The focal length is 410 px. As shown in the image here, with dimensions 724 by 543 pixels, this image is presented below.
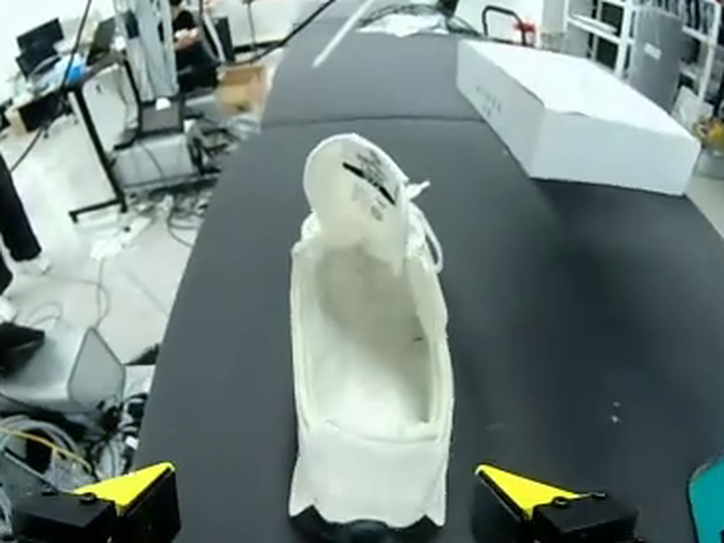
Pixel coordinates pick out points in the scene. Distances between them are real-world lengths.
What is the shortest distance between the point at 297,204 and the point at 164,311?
43.57 inches

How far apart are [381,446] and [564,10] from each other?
17.990ft

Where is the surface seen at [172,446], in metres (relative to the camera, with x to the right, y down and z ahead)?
(-0.129, 0.117, 0.243)

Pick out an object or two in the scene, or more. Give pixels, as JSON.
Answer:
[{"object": "shoe", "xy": [369, 362]}]

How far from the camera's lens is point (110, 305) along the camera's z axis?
1370 millimetres

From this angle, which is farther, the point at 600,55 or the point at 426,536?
the point at 600,55

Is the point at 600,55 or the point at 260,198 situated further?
the point at 600,55

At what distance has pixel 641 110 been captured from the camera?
0.488 m

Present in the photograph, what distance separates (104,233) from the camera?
5.663ft

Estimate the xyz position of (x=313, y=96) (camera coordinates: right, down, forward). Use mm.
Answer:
(-84, -328, 721)

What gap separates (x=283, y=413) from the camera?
0.264 metres

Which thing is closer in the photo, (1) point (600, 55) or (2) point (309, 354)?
(2) point (309, 354)

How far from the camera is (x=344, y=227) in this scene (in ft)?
0.739

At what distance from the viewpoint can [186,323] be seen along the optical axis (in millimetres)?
324

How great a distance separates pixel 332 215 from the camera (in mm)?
222

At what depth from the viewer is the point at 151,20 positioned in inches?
61.71

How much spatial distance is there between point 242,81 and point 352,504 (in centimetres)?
295.9

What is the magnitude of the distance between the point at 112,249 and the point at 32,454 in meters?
1.115
